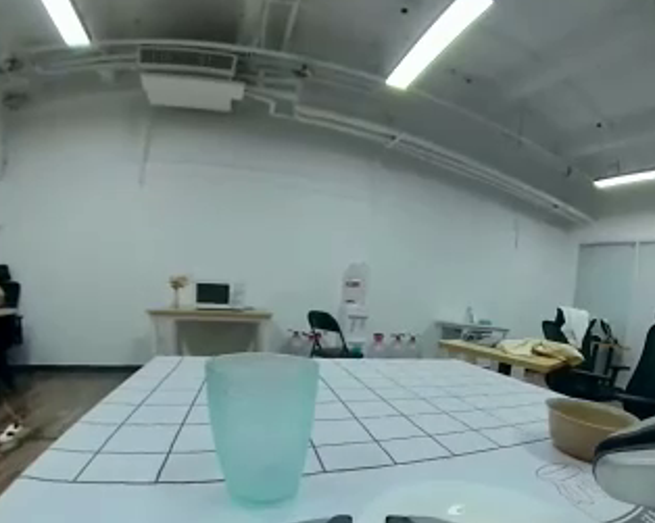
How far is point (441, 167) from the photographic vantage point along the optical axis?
430.7cm

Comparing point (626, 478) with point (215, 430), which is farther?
point (215, 430)

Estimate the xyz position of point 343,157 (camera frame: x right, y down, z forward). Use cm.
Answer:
(17.3, -126.3, 393.9)

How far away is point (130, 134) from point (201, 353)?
2557 mm

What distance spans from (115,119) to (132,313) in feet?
7.143

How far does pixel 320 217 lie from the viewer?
3.769 m

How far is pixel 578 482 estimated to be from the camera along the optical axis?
0.186 m

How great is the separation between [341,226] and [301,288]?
87.2 cm

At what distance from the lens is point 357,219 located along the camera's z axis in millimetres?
3880

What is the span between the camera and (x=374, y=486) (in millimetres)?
201

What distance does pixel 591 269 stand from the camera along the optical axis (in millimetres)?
4340

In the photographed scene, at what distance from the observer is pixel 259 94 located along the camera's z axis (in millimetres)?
3243

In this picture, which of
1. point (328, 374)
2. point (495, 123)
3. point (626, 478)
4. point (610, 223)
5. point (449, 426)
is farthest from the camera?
point (610, 223)

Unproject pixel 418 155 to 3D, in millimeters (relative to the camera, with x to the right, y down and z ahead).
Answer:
(1060, -1327, 3857)

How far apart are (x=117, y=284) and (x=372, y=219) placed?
9.620 feet

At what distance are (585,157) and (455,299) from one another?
320.3cm

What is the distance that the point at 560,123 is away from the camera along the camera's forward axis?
12.645ft

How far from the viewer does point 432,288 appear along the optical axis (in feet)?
13.142

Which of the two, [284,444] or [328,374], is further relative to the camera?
[328,374]

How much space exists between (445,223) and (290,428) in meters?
4.365

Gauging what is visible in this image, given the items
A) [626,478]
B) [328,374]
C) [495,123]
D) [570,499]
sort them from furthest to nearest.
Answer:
1. [495,123]
2. [328,374]
3. [570,499]
4. [626,478]

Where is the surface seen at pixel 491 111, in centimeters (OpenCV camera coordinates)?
(213.2, -218.2, 407.3)

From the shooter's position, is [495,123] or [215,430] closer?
[215,430]
